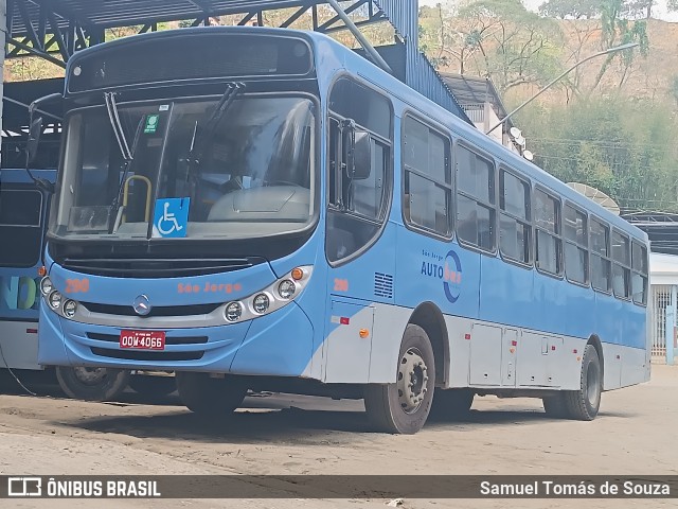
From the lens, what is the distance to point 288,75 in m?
9.00

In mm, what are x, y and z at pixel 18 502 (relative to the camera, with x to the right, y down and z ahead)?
(-1644, 1269, 5953)

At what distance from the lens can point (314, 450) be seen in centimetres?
889

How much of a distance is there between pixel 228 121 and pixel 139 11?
406 inches

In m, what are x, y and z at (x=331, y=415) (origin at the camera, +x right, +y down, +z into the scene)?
(-0.09, 1.81, 13.10)

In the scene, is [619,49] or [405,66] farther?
[619,49]

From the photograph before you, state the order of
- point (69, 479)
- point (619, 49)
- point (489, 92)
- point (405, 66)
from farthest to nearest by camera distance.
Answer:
point (489, 92)
point (619, 49)
point (405, 66)
point (69, 479)

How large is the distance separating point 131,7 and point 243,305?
11.1 meters

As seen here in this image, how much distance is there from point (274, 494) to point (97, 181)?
359cm

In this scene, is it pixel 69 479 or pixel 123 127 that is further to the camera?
pixel 123 127

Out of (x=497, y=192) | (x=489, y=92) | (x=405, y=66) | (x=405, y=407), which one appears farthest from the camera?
(x=489, y=92)

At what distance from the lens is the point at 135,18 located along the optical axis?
749 inches

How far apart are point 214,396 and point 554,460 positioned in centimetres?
359

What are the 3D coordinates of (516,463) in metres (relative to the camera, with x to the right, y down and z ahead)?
(1.40, 1.65, 9.13)

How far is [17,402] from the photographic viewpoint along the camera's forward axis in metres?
13.2

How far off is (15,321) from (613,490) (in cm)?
872

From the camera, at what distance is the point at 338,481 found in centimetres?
732

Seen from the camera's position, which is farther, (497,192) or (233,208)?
(497,192)

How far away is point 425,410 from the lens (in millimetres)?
10586

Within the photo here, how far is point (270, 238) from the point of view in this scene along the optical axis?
8570 millimetres

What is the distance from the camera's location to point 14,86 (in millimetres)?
22703

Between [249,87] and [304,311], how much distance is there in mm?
1818

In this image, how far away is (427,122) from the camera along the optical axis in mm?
10906
